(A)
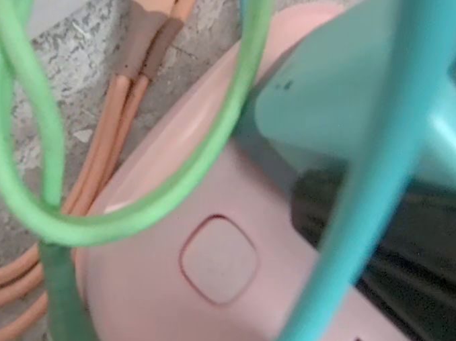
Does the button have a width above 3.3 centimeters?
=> No
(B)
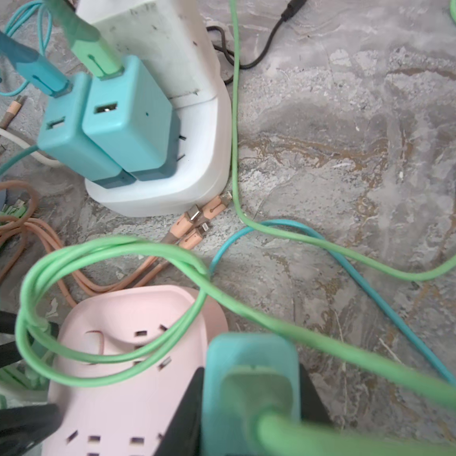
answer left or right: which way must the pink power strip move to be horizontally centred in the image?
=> Right
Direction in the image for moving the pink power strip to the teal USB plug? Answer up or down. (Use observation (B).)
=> Up
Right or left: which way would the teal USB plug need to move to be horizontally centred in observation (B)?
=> Right
